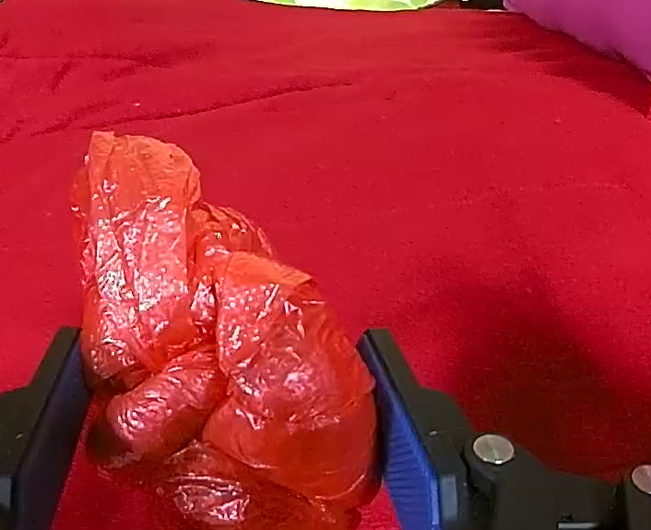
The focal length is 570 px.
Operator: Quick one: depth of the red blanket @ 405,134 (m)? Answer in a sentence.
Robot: The scene depth at the red blanket @ 405,134 is 0.409 meters.
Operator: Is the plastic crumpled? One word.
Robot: Yes
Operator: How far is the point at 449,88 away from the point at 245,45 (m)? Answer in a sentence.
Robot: As the crow flies, the point at 449,88 to the point at 245,45 is 0.224 meters.
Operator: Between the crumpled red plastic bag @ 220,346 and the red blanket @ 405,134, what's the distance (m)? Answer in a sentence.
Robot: The straight-line distance between the crumpled red plastic bag @ 220,346 and the red blanket @ 405,134 is 0.346 meters.
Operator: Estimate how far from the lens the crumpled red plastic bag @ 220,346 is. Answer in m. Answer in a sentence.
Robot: The picture puts the crumpled red plastic bag @ 220,346 at a depth of 0.089 meters.
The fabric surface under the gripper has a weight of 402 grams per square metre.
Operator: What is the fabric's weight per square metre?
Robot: The fabric weighs 402 grams per square metre.
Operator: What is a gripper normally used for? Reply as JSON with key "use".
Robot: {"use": "grasping and holding objects"}
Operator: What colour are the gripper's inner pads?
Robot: Dark blue
